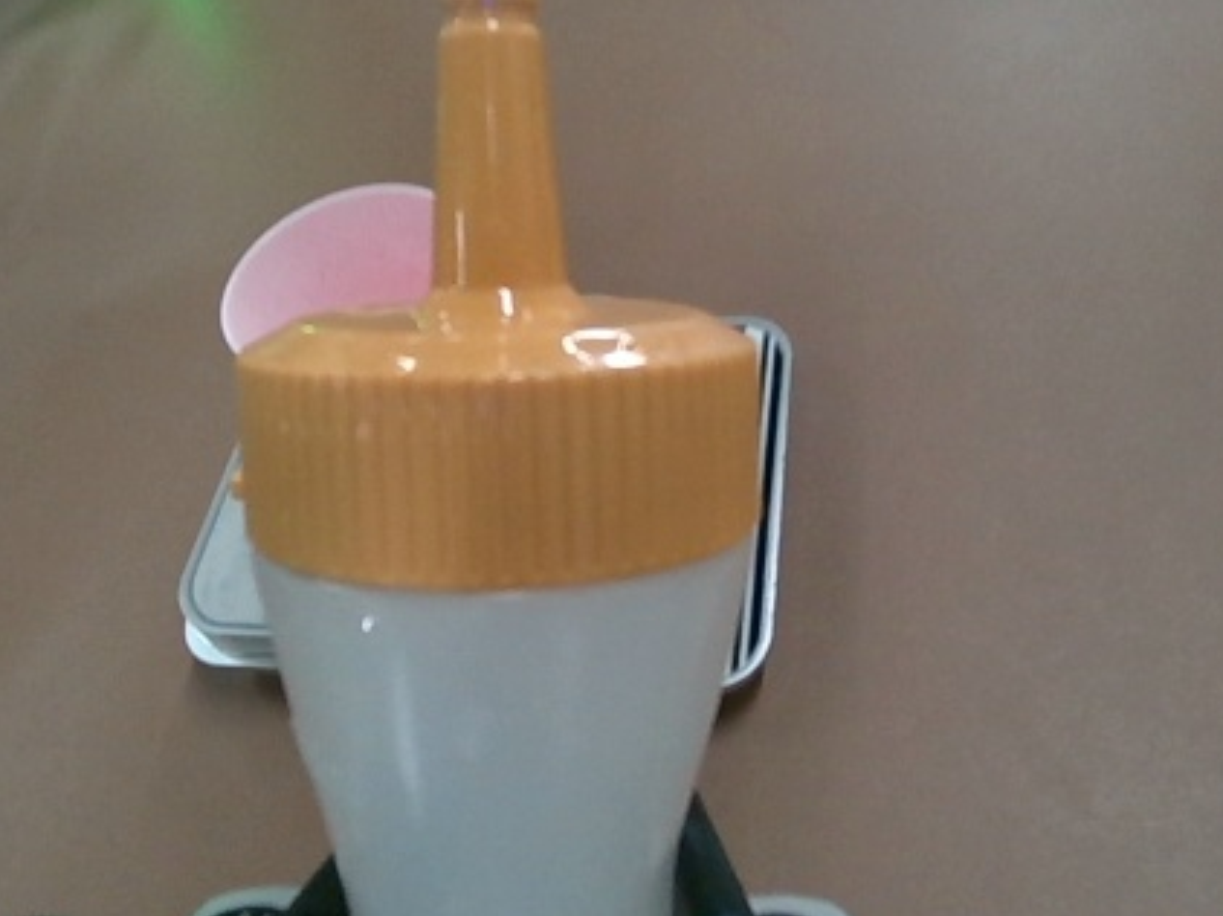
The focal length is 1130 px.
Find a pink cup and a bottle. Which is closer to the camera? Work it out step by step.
Pink cup: pixel (355, 247), depth ≈ 34.1 cm
Bottle: pixel (502, 471), depth ≈ 9.9 cm
Compare the depths: 9.9 < 34.1
Closer to the camera: bottle
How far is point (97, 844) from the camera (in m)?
0.370
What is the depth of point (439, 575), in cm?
10.1
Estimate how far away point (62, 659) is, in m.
0.417
